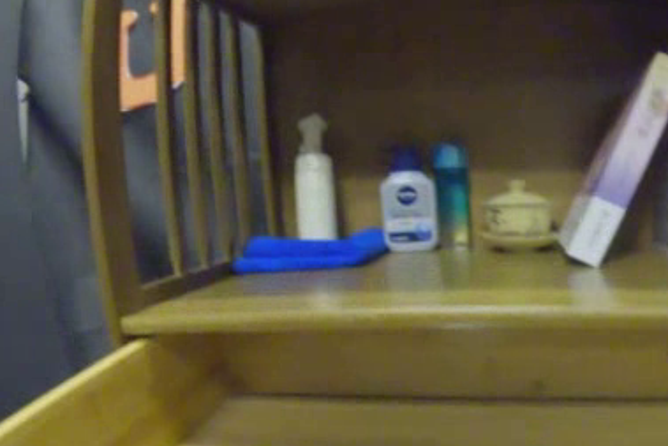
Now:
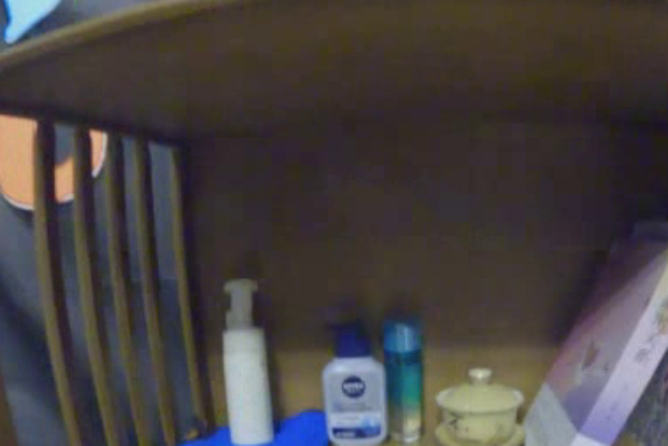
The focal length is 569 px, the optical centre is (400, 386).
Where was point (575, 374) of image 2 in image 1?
[594, 170]
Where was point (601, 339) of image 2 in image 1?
[611, 136]
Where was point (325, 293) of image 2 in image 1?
[384, 131]
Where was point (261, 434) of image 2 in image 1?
[326, 234]
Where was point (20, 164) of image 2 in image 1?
hidden
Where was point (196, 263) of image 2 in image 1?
[275, 114]
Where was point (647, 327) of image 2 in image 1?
[642, 111]
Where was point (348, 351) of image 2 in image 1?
[402, 166]
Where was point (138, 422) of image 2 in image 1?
[221, 216]
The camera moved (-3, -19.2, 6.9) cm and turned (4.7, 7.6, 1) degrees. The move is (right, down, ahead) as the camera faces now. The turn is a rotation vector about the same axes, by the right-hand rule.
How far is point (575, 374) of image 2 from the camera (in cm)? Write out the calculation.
Same point in image 1: (594, 170)
Lens distortion: too large to triangulate
Depth by eye ≈ 48.7 cm
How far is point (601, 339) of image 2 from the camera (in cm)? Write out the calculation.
Same point in image 1: (611, 136)
Lens distortion: too large to triangulate
Depth by eye ≈ 45.5 cm
